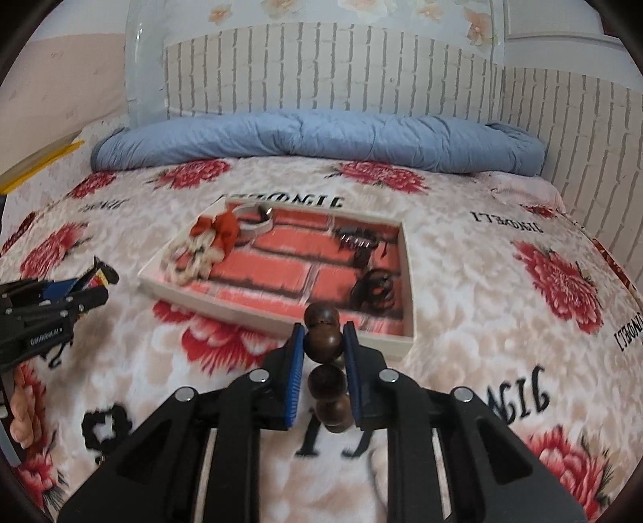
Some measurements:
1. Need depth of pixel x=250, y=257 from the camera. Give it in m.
I'd estimate 0.345 m.
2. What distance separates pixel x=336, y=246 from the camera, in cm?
Its depth is about 38.0 cm.
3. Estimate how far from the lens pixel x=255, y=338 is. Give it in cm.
The depth is 24.5 cm.
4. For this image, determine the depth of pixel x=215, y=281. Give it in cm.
I'd say 30.2 cm.
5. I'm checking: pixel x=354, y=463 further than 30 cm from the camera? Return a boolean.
False
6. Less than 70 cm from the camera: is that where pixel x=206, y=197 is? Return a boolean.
True
